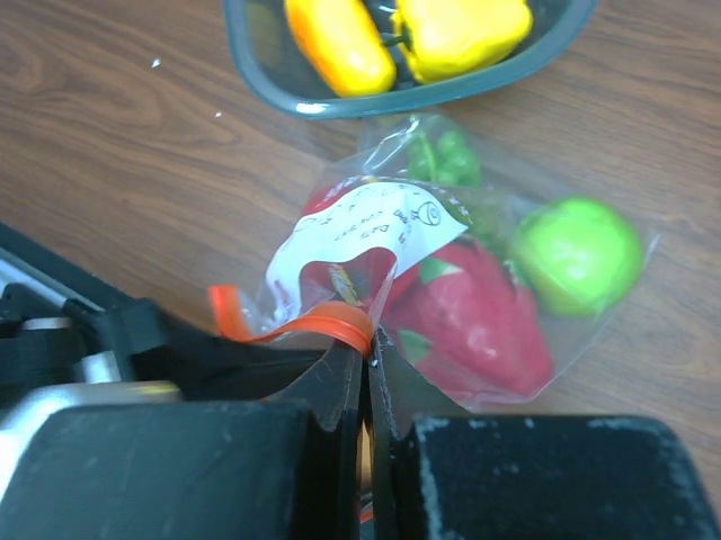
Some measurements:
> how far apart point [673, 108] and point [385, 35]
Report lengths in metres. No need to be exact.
approximately 0.22 m
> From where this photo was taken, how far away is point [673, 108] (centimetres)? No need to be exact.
approximately 32 cm
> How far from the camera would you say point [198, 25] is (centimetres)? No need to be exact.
approximately 41 cm
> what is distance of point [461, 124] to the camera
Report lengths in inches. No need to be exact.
approximately 14 in
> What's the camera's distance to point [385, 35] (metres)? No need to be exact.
approximately 0.36 m
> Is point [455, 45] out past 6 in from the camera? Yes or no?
yes
